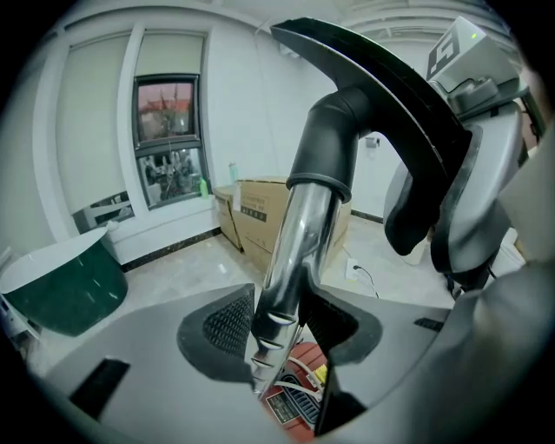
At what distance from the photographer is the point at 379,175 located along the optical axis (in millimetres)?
1319

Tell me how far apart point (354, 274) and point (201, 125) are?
204.8 centimetres

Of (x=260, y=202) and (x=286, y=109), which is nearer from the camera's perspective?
(x=260, y=202)

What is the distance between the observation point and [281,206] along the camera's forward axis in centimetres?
54.1

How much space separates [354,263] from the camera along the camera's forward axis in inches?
36.93

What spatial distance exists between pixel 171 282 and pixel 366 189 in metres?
2.319

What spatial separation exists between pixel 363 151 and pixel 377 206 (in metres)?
0.738

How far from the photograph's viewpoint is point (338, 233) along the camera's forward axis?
34.23 inches

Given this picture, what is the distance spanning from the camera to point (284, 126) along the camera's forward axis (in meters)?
1.570

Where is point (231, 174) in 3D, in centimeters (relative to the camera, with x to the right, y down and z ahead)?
(-42.7, -44.1, 113.8)

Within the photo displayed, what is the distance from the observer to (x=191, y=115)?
3.512 ft

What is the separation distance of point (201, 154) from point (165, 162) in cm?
41.8

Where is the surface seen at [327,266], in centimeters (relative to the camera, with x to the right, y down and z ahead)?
(38.3, 34.0, 93.7)

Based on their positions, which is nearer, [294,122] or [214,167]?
[214,167]

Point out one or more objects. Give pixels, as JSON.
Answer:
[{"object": "black elbow", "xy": [335, 129]}, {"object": "chrome vacuum wand", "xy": [300, 248]}]

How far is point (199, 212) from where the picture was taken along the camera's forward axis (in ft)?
4.108

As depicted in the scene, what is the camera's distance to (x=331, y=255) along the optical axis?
0.912 m

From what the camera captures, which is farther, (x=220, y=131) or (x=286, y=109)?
(x=286, y=109)
